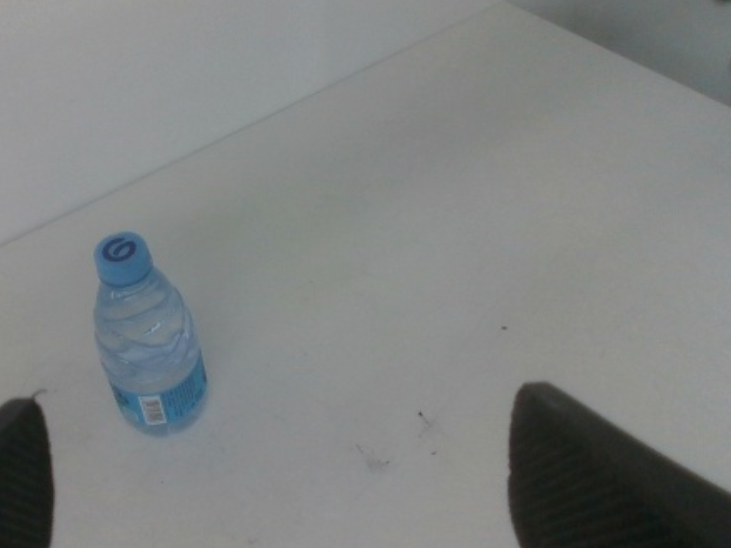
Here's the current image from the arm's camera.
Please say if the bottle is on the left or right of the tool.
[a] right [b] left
b
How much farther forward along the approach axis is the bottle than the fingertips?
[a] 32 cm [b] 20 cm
a
